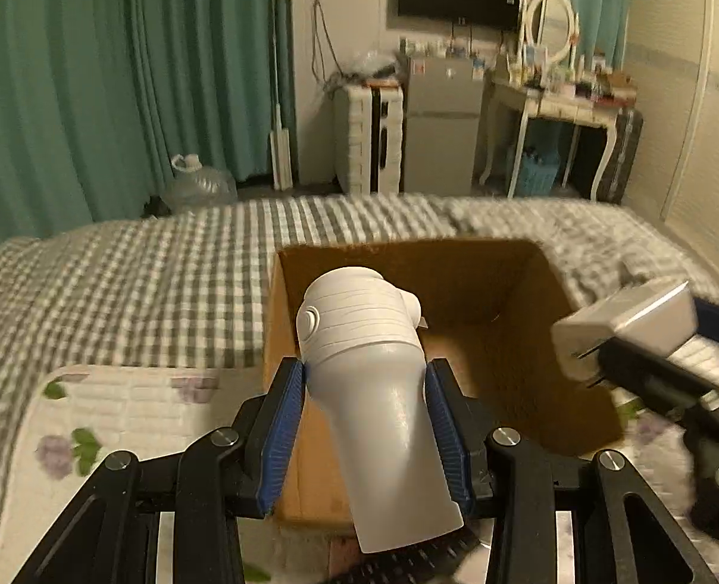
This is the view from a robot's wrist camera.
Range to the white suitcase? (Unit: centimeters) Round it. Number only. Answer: 162
